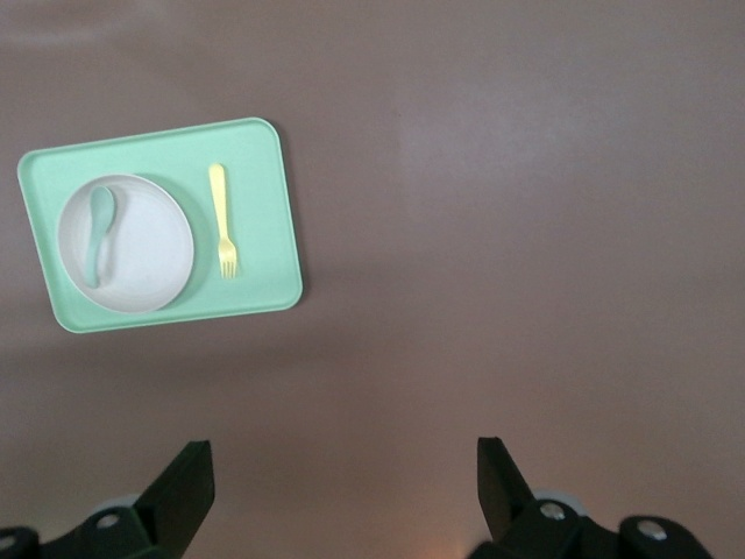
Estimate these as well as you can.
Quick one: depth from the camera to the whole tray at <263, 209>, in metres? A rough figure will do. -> 0.63 m
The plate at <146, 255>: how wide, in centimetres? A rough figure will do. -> 19 cm
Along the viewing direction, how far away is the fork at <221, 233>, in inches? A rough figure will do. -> 25 in
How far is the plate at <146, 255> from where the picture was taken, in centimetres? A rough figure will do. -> 65 cm
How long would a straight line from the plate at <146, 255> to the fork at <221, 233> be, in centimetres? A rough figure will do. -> 12 cm
